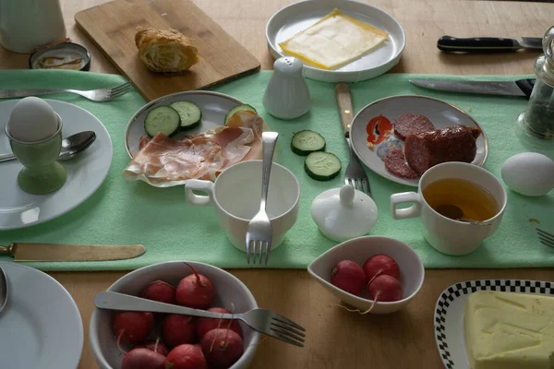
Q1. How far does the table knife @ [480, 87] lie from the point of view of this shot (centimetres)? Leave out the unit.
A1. 111.2

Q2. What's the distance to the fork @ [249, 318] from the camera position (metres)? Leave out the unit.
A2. 0.798

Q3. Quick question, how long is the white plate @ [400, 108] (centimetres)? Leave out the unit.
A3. 14.7

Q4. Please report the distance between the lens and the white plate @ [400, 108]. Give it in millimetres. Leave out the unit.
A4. 1077

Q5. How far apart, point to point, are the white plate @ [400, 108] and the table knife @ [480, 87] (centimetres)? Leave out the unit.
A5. 11.2

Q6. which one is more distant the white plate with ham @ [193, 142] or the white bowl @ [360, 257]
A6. white plate with ham

